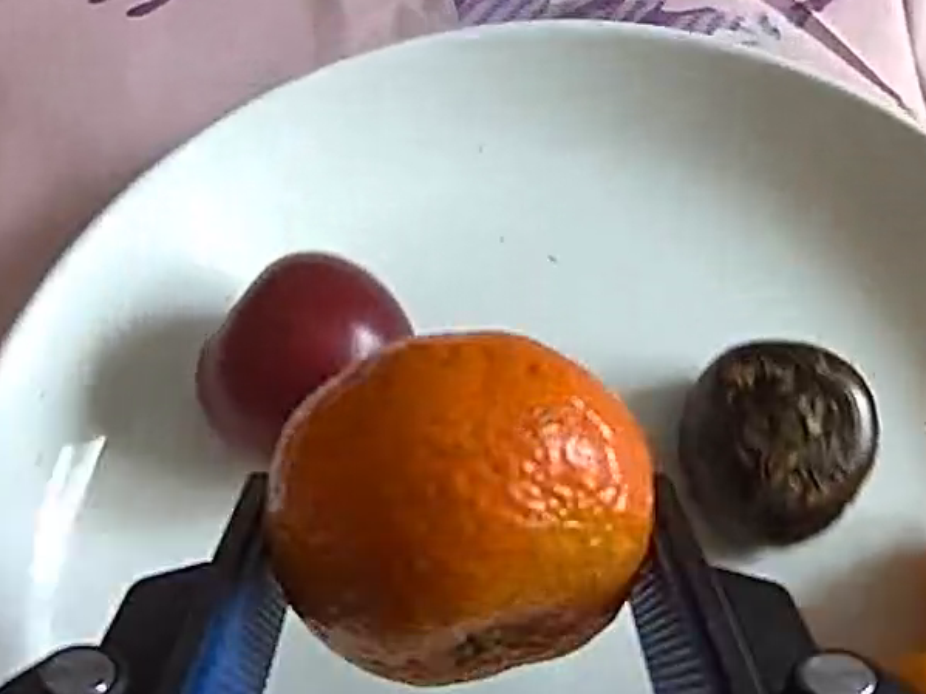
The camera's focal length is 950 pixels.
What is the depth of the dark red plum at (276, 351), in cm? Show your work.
Real size ≈ 3.8 cm
Edges: (204, 412), (371, 274)
Apparent size = sqrt((371 - 204)^2 + (412 - 274)^2) = 217 px
Depth = focal length * real size / apparent size = 950 * 3.8 / 217 = 16.6 cm
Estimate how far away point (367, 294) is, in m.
0.164
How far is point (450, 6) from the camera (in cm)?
24.5
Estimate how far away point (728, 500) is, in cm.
17.1
